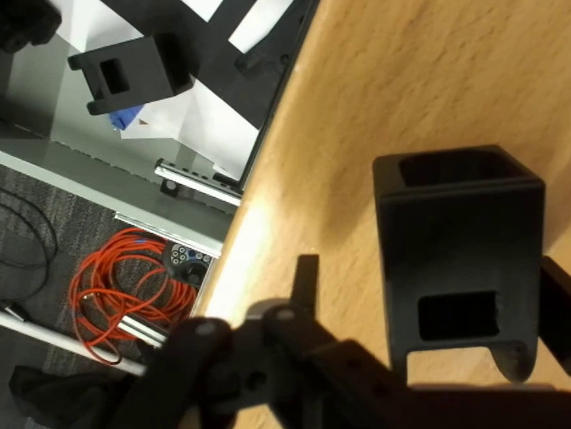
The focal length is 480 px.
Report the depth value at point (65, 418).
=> About 1.397 metres.
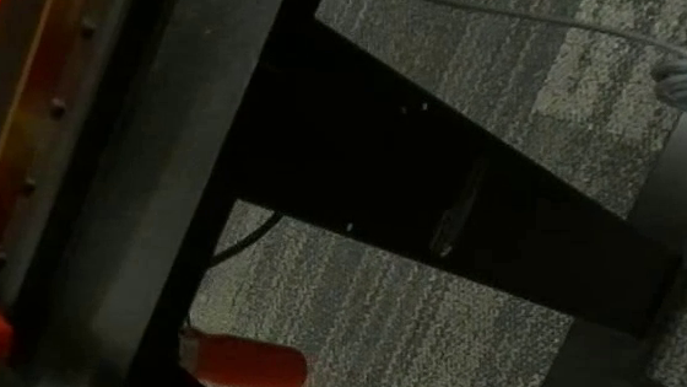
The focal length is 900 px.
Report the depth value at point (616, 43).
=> About 0.985 metres.
